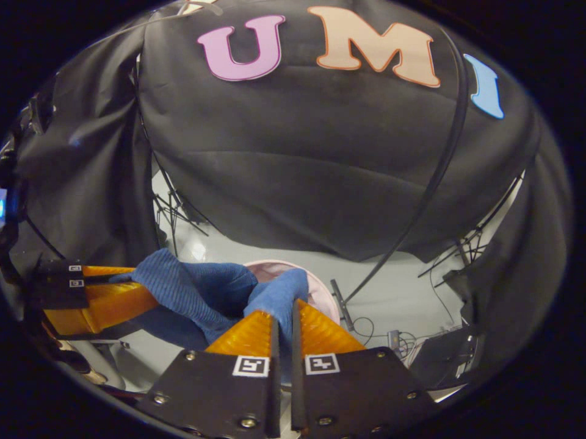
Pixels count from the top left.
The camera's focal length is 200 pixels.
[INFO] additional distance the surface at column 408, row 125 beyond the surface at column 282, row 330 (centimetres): 31.2
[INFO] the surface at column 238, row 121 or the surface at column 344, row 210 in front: surface at column 238, row 121
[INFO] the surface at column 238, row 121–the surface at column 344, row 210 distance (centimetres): 50.8
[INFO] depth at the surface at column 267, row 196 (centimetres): 72.2
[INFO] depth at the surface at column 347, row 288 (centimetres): 100.6
